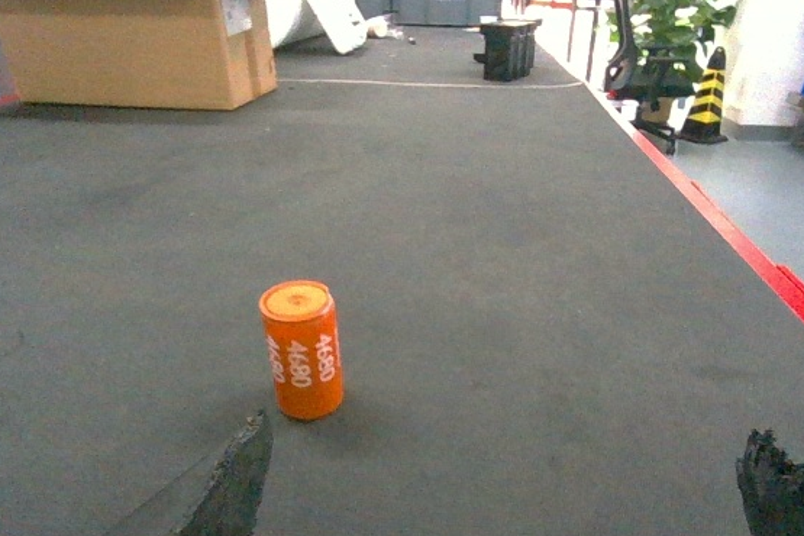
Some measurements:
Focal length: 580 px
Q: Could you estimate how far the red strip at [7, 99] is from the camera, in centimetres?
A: 124.4 centimetres
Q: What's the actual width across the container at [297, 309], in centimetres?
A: 4.2 centimetres
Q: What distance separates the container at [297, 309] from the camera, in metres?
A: 0.351 metres
